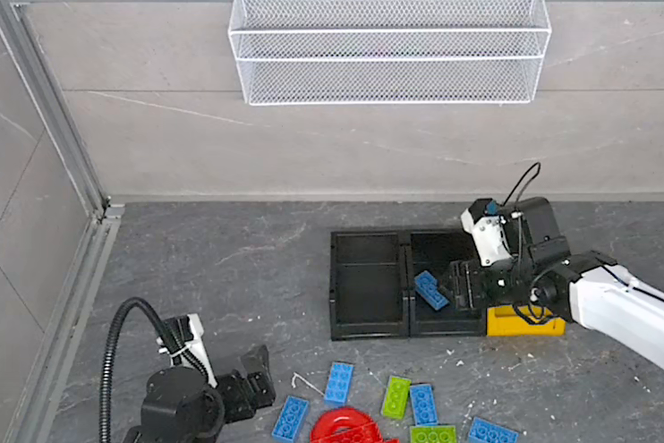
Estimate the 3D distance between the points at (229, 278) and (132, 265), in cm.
17.8
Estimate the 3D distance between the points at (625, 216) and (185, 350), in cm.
85.3
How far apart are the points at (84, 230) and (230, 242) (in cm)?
31.4
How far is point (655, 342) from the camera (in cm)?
59.7
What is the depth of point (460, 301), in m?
0.882
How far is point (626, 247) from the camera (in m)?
1.163
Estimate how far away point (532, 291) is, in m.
0.737
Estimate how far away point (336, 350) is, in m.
1.028
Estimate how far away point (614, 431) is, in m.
0.940
